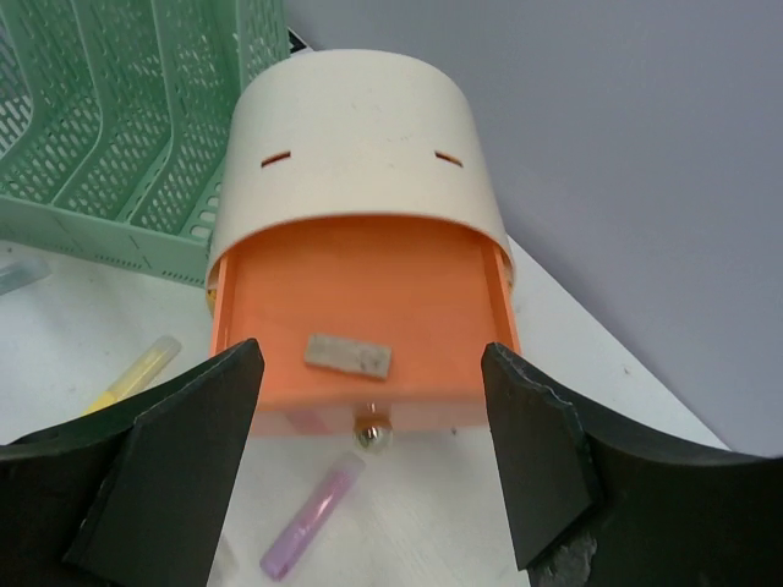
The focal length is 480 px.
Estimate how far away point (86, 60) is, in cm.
56.6
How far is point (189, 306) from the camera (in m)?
0.521
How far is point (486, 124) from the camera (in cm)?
55.0
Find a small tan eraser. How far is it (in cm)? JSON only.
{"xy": [338, 354], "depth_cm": 30.3}
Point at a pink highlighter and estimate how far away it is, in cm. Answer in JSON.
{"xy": [291, 543], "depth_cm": 40.1}
